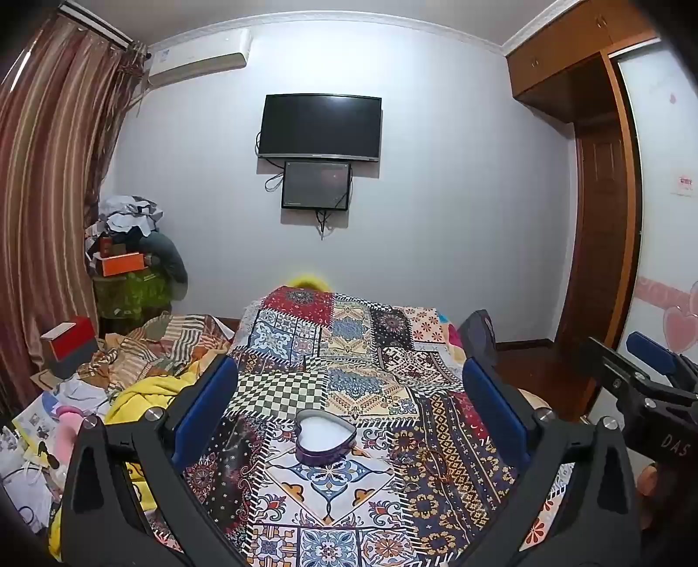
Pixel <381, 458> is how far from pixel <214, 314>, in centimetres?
169.3 centimetres.

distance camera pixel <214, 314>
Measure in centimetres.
171.4 centimetres.

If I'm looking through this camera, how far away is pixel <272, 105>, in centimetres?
136.1 centimetres.

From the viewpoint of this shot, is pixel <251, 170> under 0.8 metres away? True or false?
False.

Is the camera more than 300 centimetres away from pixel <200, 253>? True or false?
False.

